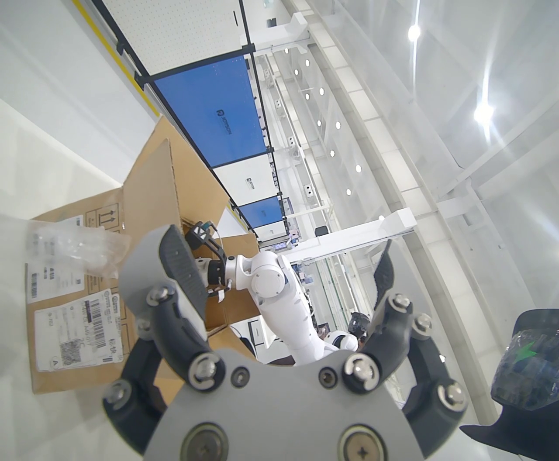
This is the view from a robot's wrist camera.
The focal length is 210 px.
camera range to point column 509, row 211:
346 centimetres
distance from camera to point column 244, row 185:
380 centimetres
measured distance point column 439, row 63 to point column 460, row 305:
486 centimetres
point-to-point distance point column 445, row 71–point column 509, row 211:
290 centimetres
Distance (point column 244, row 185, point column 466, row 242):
478 centimetres
